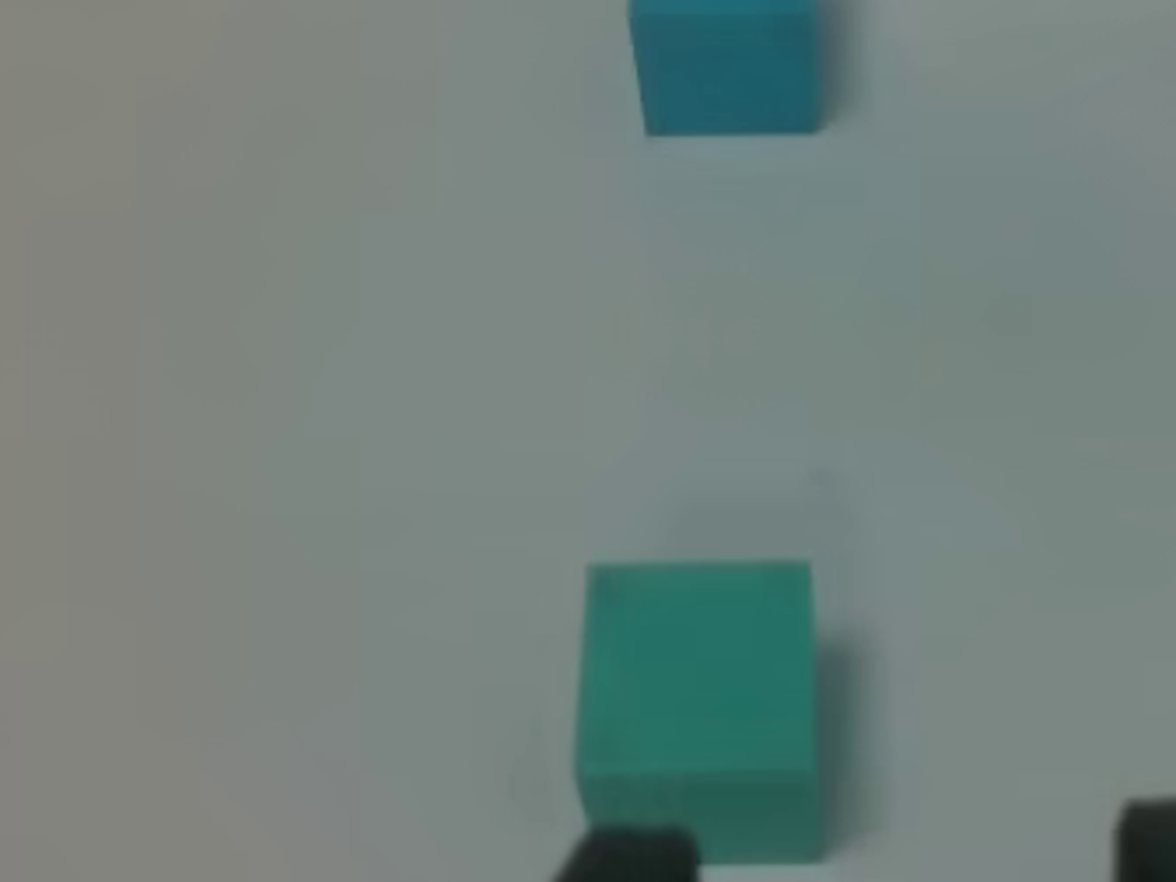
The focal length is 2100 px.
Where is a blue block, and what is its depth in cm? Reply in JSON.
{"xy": [729, 8], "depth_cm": 45.2}
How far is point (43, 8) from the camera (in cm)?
51.9
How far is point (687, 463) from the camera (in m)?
0.430
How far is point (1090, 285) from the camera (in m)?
0.457
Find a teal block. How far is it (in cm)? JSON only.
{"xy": [698, 708], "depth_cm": 35.3}
